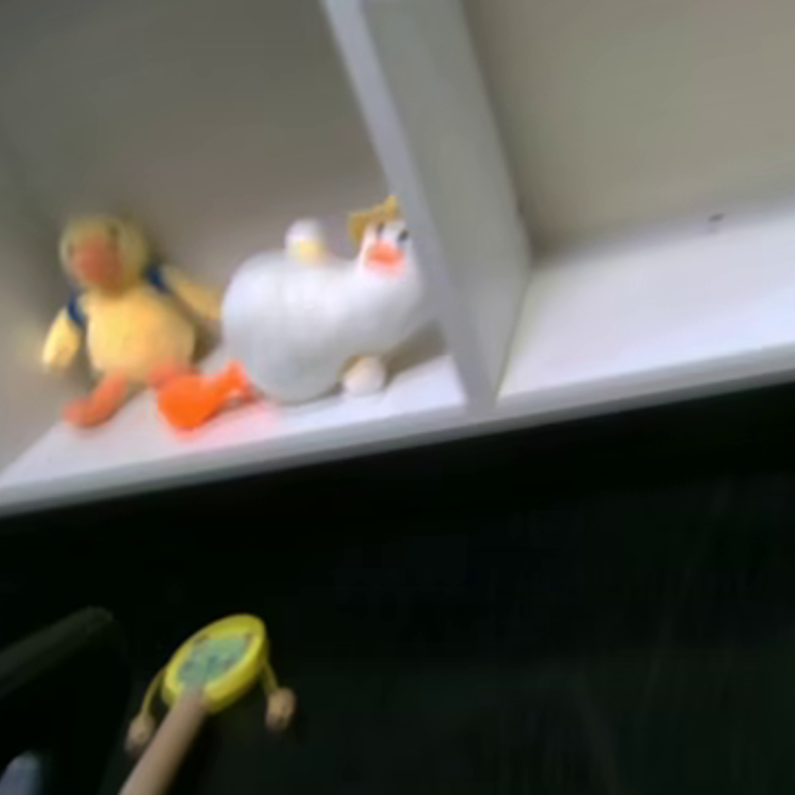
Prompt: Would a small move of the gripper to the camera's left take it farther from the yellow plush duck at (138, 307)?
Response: no

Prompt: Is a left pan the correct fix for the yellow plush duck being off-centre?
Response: yes

